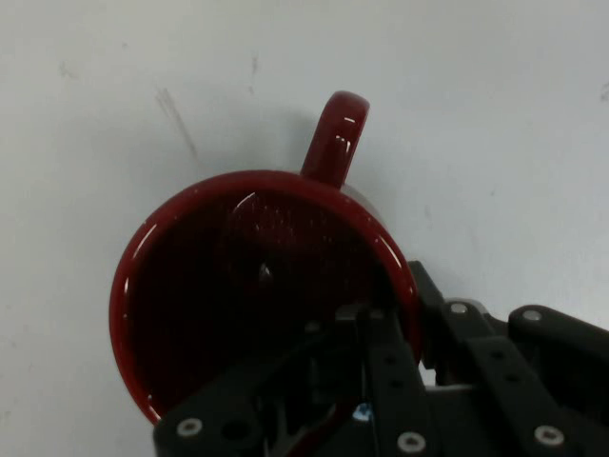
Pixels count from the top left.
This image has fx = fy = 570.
(1) Estimate the distance between the camera and pixel (x=395, y=101).
Solution: It's 28.6 centimeters away.
(2) I want to know how far pixel (x=103, y=247) is from the camera.
Solution: 29.0 centimeters.
(3) Checking: how far is pixel (x=19, y=296) from my camera right now?
Solution: Depth: 29.4 centimeters.
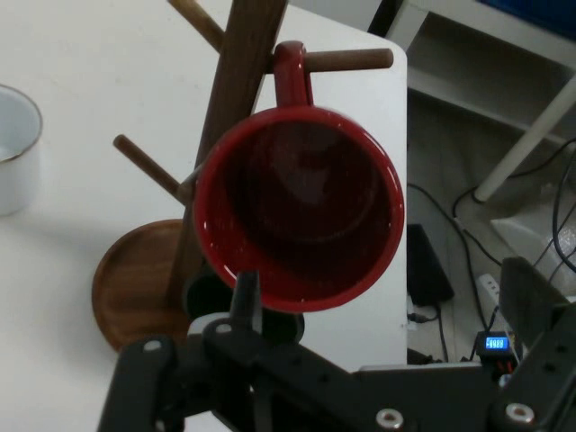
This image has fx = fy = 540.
(4) Estimate the distance between the camera and pixel (x=133, y=192).
Solution: It's 52.2 centimeters away.
(5) I want to know how far pixel (x=224, y=159) is from the camera.
Solution: 25.9 centimeters.
(6) Checking: how far is pixel (x=161, y=252) from my camera right now?
Solution: Depth: 47.6 centimeters.
